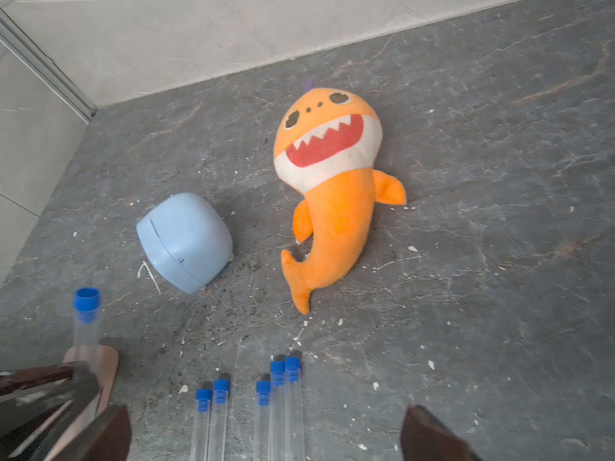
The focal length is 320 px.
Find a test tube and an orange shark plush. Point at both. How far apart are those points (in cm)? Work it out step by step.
Test tube: pixel (202, 395), depth: about 33.2 cm
Orange shark plush: pixel (331, 131), depth: about 31.8 cm
Difference across the image: about 28.7 cm
Depth difference = 33.2 - 31.8 = 1.4 cm
Total distance = sqrt(difference across the image^2 + depth difference^2) = sqrt(28.7^2 + 1.4^2) = 28.7 cm
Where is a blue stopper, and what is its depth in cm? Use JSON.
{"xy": [86, 300], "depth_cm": 21.2}
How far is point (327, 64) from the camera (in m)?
0.504
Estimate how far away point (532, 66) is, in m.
0.360
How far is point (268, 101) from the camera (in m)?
0.523
